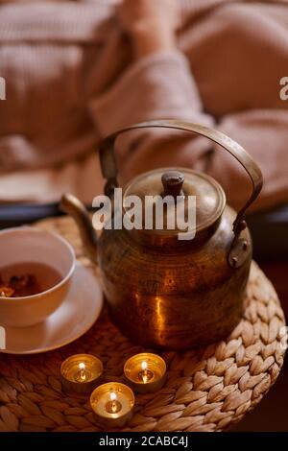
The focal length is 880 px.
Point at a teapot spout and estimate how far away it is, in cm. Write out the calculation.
Location: (82, 224)
Opposite edges: (67, 193), (96, 264)
Size in the image = sqrt((96 - 67)**2 + (264 - 193)**2) = 77 px
True size ~ 7.6 cm
Distance = focal length * true size / size in the image = 880 * 7.6 / 77 = 86.9 cm
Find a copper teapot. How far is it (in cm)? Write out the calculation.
Location: (169, 264)
Opposite edges: (173, 120), (173, 348)
Size in the image = 348 - 120 = 228 px
True size ~ 20.3 cm
Distance = focal length * true size / size in the image = 880 * 20.3 / 228 = 78.4 cm
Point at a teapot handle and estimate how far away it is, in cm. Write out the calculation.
Location: (210, 134)
Opposite edges: (114, 132), (252, 200)
Size in the image = sqrt((252 - 114)**2 + (200 - 132)**2) = 154 px
True size ~ 13.3 cm
Distance = focal length * true size / size in the image = 880 * 13.3 / 154 = 76.0 cm
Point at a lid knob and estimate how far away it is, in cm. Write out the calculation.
Location: (173, 183)
Opposite edges: (171, 171), (175, 197)
Size in the image = sqrt((175 - 171)**2 + (197 - 171)**2) = 26 px
True size ~ 2.3 cm
Distance = focal length * true size / size in the image = 880 * 2.3 / 26 = 77.8 cm
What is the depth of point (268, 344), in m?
0.829
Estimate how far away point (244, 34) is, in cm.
115.7
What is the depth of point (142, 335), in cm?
81.4
